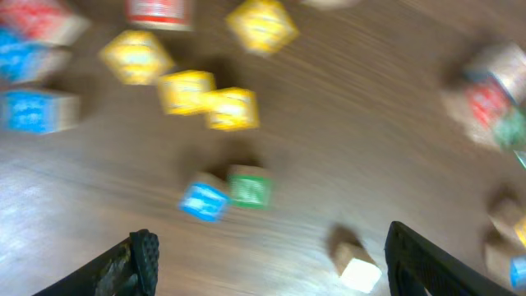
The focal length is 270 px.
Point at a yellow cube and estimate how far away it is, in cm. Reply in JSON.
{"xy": [134, 56], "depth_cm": 20.3}
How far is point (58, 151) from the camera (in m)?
0.243
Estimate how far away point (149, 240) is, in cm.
9.1
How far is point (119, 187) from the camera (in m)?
0.257
